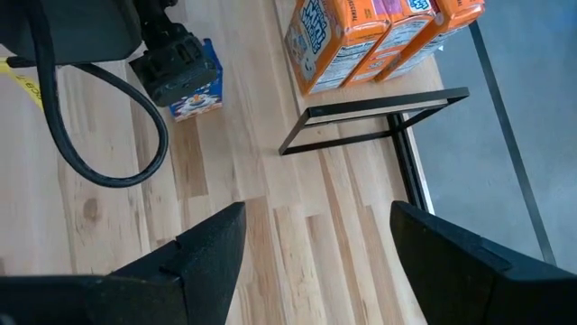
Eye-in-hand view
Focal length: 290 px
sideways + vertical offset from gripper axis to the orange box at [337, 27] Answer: Right: 2.3 centimetres / up: 7.4 centimetres.
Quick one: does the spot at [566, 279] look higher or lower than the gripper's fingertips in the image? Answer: Lower.
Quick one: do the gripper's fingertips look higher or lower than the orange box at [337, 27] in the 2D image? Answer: Lower.
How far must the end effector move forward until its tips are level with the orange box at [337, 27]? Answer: Roughly 15.1 centimetres.
